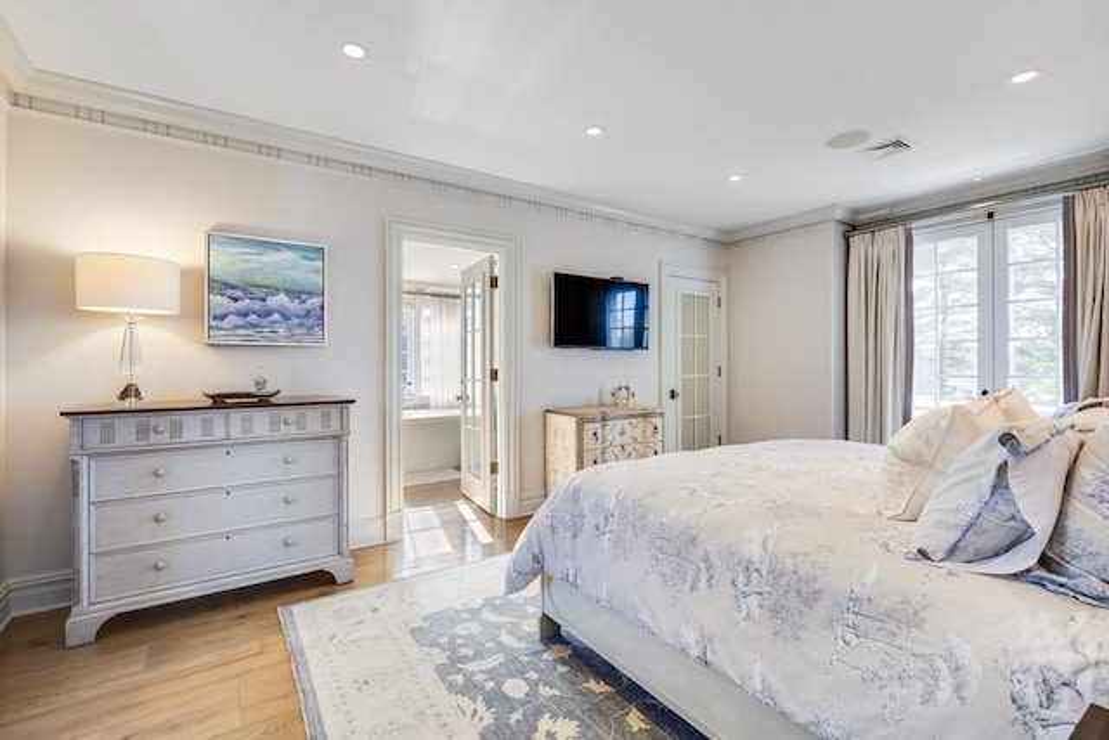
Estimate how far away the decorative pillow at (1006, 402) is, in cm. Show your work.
Edges: (981, 397), (1038, 417)
Actual size: about 19.7 cm
Apparent size = sqrt((1038 - 981)^2 + (417 - 397)^2) = 60 px
Focal length: about 500 px
Distance = focal length * actual size / apparent size = 500 * 19.7 / 60 = 164.2 cm
